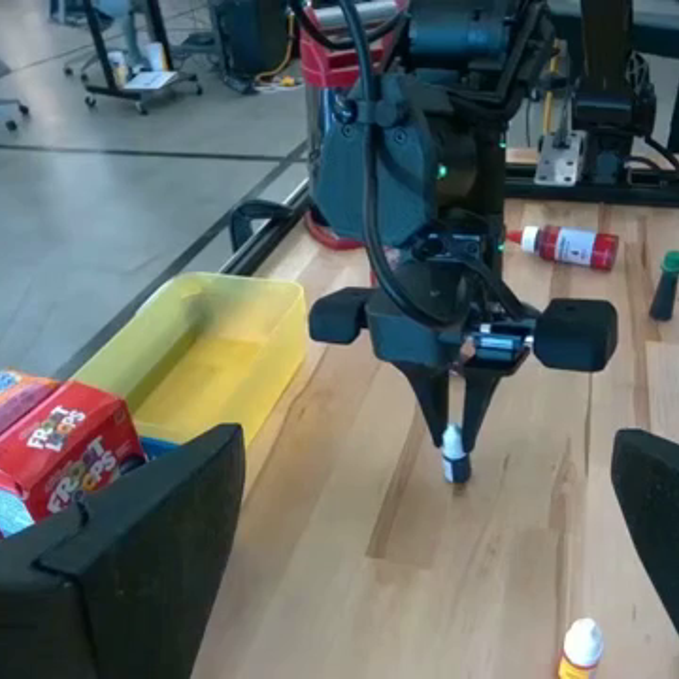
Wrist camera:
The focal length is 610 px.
Input: find the forward offset of the tiny white-capped bottle at (455, 459) from the fingertips along the gripper's axis
Use m.
Output: around 0.231m
Input: Before approaching the tiny white-capped bottle at (455, 459), how far must I move horizontally and vertically to be lined up in m?
Output: 0.038m right; 0.136m down
